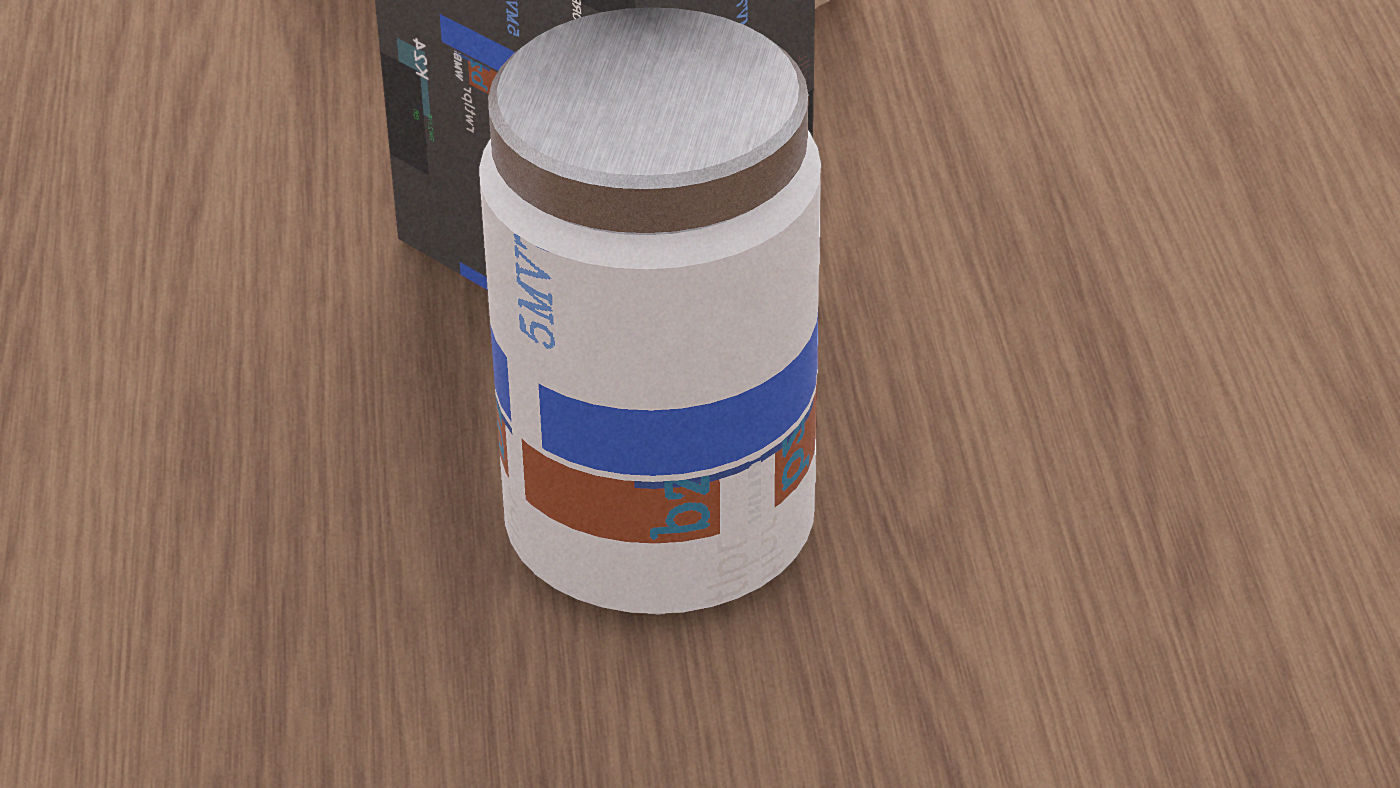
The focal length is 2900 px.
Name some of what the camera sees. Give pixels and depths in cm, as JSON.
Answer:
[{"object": "jar", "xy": [653, 307], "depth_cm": 59.9}]

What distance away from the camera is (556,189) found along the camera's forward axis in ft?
1.937

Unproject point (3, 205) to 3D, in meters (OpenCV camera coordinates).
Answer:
(-0.190, -0.051, 0.790)

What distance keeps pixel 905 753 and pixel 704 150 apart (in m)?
0.140

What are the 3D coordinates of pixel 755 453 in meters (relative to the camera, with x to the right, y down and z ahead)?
(0.012, 0.013, 0.635)

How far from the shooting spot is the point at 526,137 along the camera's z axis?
0.595 m

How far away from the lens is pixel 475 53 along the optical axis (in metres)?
0.709

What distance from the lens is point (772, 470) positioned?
0.642 m

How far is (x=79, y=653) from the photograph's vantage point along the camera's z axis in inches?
25.82

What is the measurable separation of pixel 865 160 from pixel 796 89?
196mm

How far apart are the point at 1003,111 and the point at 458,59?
0.588ft

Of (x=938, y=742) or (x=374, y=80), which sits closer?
(x=938, y=742)

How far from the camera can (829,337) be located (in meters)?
0.741

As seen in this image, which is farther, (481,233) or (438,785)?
(481,233)

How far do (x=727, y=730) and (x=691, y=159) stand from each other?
0.428 feet

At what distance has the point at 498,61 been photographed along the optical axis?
2.310 feet

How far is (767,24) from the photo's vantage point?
2.278 feet

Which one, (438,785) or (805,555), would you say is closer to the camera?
(438,785)
